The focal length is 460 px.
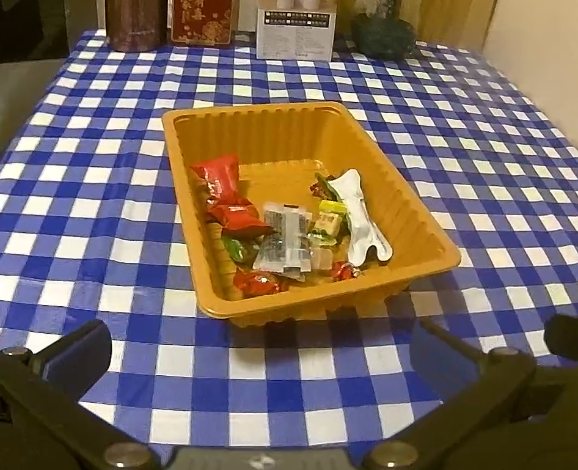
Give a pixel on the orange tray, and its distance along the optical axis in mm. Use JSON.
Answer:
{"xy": [420, 218], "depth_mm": 396}

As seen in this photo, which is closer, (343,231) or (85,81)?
(343,231)

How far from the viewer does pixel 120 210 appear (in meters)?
0.442

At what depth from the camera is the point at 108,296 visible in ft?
1.196

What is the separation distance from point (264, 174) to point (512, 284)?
30.1 centimetres

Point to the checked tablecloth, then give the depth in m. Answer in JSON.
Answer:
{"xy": [90, 206], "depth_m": 0.440}

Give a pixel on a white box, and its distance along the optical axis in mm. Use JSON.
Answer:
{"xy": [298, 3], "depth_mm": 686}

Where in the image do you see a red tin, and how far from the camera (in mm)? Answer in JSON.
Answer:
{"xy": [204, 1], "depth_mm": 694}

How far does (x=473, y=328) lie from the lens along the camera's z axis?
38.9 centimetres

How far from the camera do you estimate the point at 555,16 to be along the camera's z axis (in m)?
0.676

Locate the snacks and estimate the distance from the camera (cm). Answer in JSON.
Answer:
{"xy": [286, 230], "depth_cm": 41.9}

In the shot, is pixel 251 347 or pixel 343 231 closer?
pixel 251 347

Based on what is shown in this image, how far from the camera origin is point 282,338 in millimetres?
363

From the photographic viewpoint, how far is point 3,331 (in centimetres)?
31.9

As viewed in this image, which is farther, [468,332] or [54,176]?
[54,176]

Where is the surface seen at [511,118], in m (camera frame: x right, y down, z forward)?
(0.393, -0.199, 0.713)

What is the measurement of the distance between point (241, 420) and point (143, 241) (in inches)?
7.75

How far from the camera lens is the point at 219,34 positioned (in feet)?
2.432

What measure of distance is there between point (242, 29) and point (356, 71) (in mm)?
246

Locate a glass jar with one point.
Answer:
(387, 13)

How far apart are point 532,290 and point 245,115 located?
0.368 m

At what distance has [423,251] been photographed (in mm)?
390

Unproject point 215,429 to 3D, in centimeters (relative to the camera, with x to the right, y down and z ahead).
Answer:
(-5.0, 13.8, 29.9)
